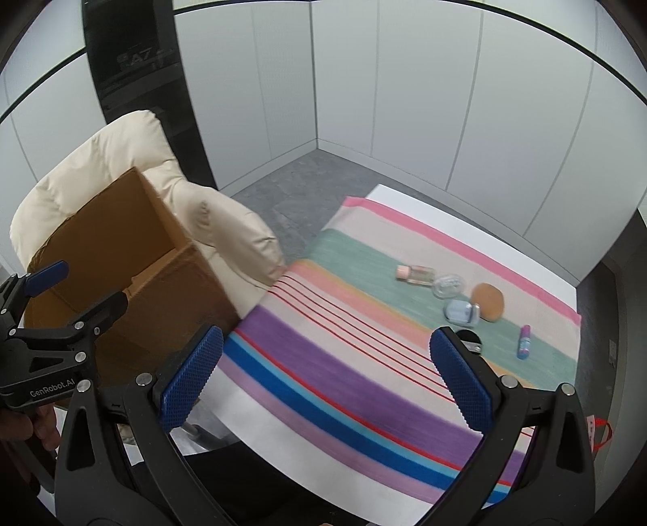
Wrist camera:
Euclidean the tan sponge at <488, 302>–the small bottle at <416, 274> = 0.133 metres
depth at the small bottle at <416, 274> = 0.368 metres
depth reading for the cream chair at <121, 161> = 0.415 metres
